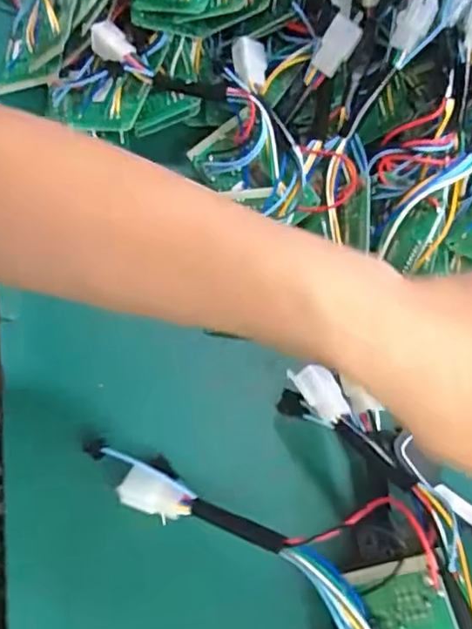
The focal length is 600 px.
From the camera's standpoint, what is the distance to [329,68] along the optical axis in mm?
367

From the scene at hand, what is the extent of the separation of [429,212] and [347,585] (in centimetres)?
19.8

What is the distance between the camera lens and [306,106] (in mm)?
379

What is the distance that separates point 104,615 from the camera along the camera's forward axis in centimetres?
30.1

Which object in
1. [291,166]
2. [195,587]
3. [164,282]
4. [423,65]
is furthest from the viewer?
[423,65]

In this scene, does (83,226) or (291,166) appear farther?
(291,166)

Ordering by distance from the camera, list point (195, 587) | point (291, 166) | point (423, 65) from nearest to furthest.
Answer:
point (195, 587) < point (291, 166) < point (423, 65)

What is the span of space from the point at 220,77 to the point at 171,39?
5.6 centimetres

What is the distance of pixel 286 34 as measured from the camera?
392 millimetres

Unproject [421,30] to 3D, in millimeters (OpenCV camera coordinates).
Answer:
(106, -160, 351)

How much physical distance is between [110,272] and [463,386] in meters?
0.14

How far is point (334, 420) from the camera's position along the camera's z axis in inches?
11.92

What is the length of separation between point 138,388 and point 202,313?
11.9cm

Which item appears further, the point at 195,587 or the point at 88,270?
the point at 195,587

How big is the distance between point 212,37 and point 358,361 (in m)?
0.30

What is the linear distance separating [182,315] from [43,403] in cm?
13.9

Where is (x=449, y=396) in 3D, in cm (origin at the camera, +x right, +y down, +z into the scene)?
(7.2, 2.8, 19.8)

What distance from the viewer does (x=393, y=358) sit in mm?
195

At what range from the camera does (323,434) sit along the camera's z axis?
1.063ft

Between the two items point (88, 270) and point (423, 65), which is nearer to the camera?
point (88, 270)

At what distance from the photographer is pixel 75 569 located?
1.018ft

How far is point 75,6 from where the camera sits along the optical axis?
398 millimetres

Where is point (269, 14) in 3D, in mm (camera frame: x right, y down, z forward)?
(22, -188, 395)
